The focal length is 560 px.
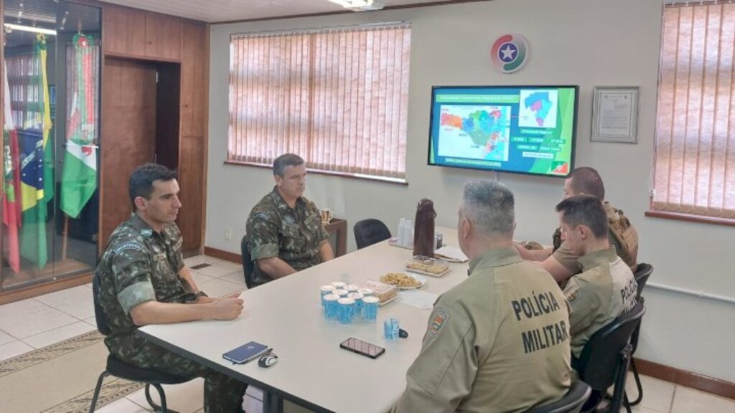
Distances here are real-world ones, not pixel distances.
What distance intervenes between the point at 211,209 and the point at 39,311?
219cm

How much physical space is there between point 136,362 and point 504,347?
1.70 m

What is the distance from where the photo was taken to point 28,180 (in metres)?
4.69

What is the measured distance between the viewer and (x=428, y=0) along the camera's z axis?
4.46 m

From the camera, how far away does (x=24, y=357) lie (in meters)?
3.61

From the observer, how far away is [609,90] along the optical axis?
12.4 ft

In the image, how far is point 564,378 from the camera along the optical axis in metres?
1.61

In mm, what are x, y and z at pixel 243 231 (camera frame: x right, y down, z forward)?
(-1336, 267, 6020)

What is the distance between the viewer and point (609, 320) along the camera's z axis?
2275 mm

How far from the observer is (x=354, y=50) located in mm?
5016

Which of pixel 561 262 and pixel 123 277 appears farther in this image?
pixel 561 262

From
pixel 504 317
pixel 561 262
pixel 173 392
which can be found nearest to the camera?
pixel 504 317

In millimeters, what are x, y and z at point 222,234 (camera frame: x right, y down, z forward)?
(-1617, 315, 6203)

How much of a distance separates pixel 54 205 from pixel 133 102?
138 centimetres

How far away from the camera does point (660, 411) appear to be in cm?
329

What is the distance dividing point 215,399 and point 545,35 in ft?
10.7

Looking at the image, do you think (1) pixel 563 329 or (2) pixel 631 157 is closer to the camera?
(1) pixel 563 329

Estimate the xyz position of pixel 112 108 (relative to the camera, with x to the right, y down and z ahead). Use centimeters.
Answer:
(-251, -97, 550)

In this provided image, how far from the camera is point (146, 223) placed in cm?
249

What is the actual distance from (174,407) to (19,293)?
2418 millimetres

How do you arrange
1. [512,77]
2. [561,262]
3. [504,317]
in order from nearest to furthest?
[504,317] < [561,262] < [512,77]

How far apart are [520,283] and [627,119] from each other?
2668mm

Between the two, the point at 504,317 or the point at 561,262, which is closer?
the point at 504,317
